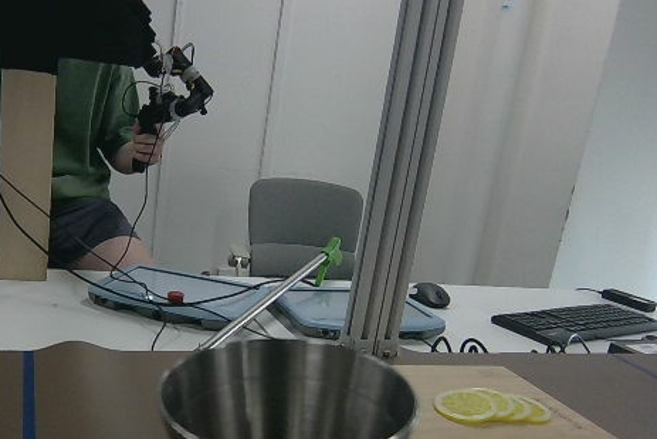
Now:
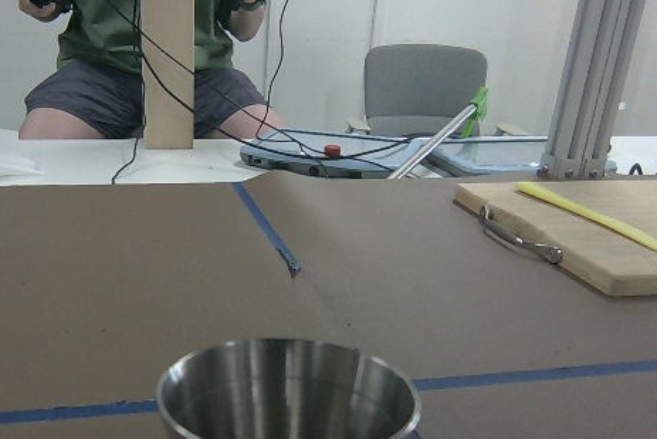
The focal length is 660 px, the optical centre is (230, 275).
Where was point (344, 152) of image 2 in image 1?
[186, 299]
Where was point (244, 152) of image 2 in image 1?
[91, 292]
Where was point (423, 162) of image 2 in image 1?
[269, 309]
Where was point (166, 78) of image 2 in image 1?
[20, 216]
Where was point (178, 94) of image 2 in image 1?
[30, 232]
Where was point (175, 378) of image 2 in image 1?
moved
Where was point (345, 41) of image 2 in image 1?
[235, 170]
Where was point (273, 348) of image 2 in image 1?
moved
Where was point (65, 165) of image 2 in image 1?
out of view
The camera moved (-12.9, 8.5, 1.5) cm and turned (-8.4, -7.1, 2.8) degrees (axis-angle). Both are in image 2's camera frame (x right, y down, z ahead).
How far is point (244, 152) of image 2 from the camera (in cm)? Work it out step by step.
Same point in image 1: (91, 292)
Lens distortion: small
Without the rotation = (91, 292) rotated by (8.4, 7.1, -2.8) degrees = (173, 200)
Disparity in x = 173 - 244 = -71 px
Pixels from centre = 173 - 230 = -57 px
Depth = (focal length × move right - pixels from centre × move ahead) / disparity = (660 × (-12.9) - (-57) × 1.5) / (-71) = (-8514 - (-85.5)) / (-71) = -8428.5 / (-71) = 118.7 cm
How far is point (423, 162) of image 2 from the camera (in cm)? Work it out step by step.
Same point in image 1: (269, 309)
Lens distortion: small
Without the rotation = (269, 309) rotated by (8.4, 7.1, -2.8) degrees = (352, 208)
Disparity in x = 352 - 423 = -71 px
Pixels from centre = 352 - 230 = 122 px
Depth = (focal length × move right - pixels from centre × move ahead) / disparity = (660 × (-12.9) - 122 × 1.5) / (-71) = (-8514 - 183) / (-71) = -8697 / (-71) = 122.5 cm
